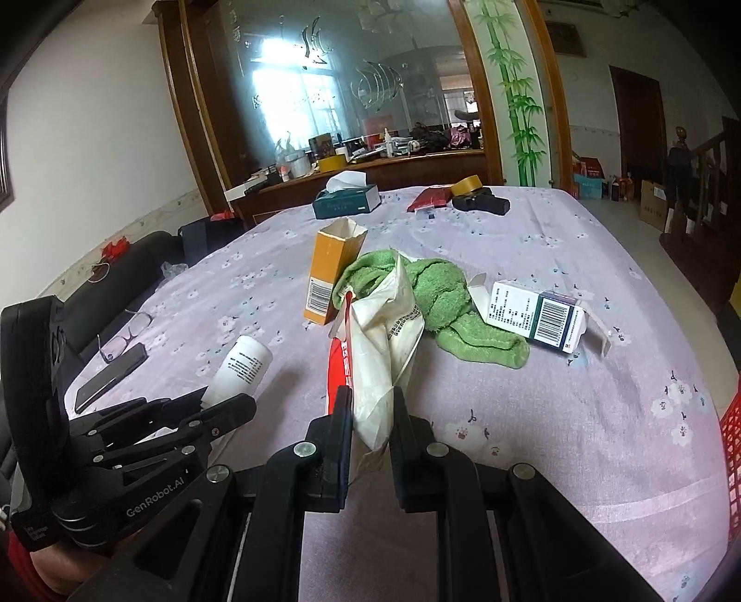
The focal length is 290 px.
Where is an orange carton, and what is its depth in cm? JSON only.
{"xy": [331, 278], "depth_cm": 25.1}
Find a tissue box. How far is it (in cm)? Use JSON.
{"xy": [348, 199], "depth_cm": 61.5}
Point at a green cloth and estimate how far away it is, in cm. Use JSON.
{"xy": [440, 301], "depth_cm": 20.9}
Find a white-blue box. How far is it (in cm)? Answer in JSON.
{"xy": [537, 317], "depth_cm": 18.1}
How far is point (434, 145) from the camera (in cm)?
79.8
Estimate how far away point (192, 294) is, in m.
0.487
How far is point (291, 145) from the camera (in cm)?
115.1
